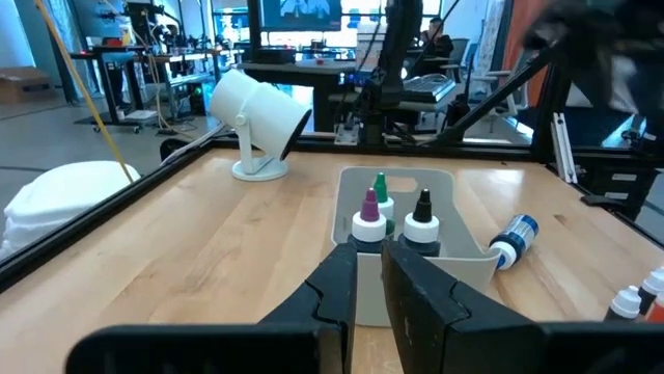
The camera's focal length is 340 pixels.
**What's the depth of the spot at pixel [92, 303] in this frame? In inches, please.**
13

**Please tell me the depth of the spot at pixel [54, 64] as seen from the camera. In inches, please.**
179

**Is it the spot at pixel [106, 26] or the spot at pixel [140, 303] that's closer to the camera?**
spot at pixel [140, 303]

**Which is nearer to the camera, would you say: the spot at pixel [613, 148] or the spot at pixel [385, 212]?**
spot at pixel [385, 212]

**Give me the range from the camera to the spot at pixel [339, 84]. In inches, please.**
45

